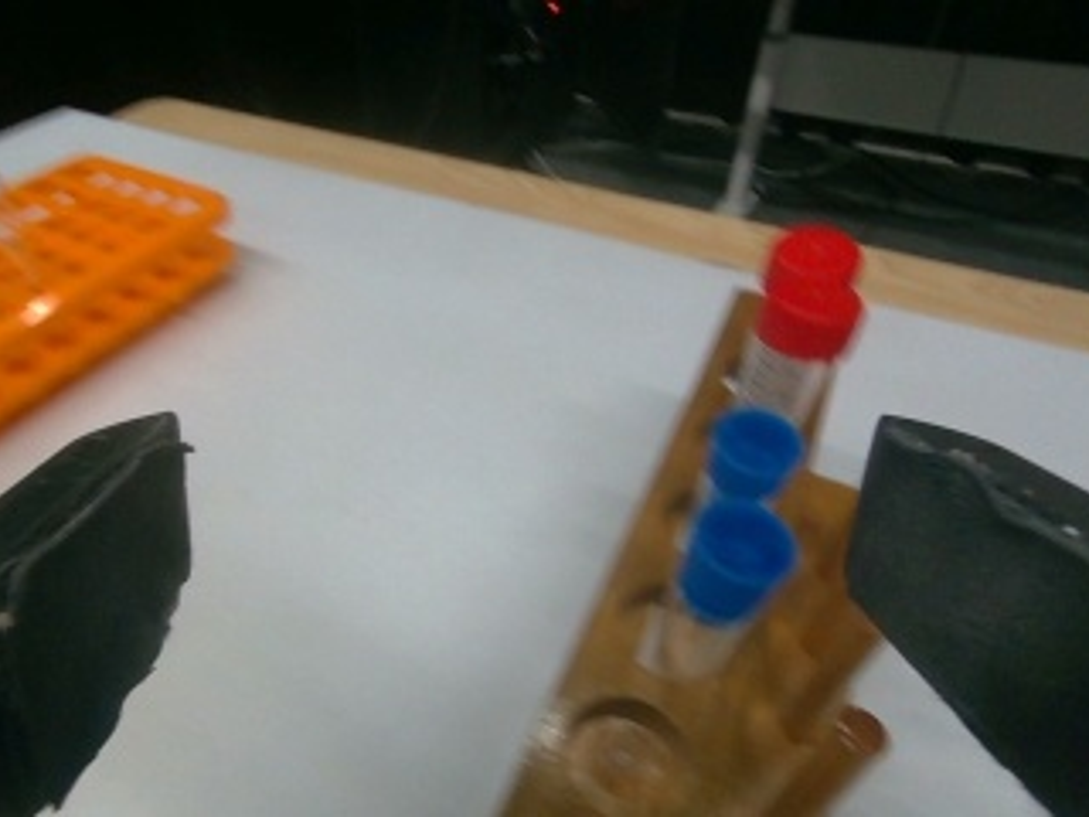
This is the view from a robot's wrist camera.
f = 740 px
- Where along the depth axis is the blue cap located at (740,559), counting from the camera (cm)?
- 11.9 cm
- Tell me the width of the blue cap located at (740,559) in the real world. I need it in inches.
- 0.8 in
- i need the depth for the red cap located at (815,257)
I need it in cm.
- 16.9 cm
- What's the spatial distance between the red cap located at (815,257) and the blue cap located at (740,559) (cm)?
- 8.6 cm
